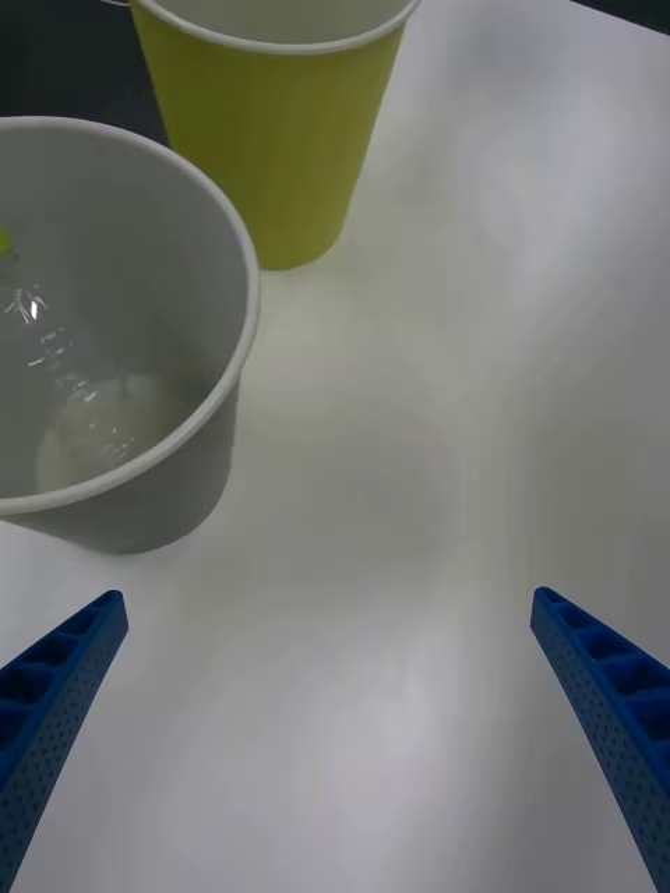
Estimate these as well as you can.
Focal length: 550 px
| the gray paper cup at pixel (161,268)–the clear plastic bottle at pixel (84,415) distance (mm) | 167 |
